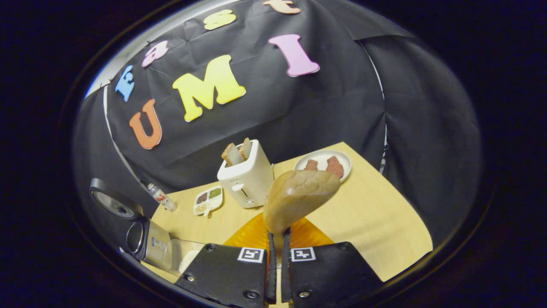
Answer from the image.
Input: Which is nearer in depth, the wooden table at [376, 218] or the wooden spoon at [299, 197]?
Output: wooden spoon
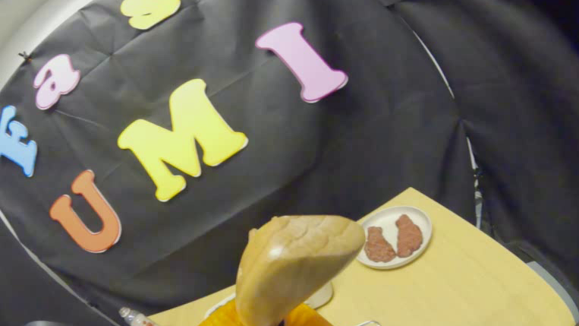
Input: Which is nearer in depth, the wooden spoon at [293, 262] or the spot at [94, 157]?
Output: wooden spoon at [293, 262]
